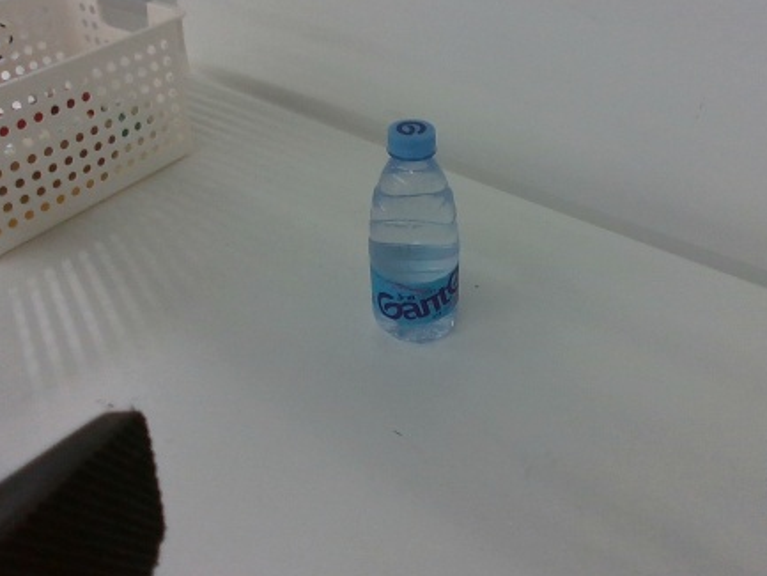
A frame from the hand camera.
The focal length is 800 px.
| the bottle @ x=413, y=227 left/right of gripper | left |
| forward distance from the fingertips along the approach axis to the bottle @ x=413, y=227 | 42.0 cm |
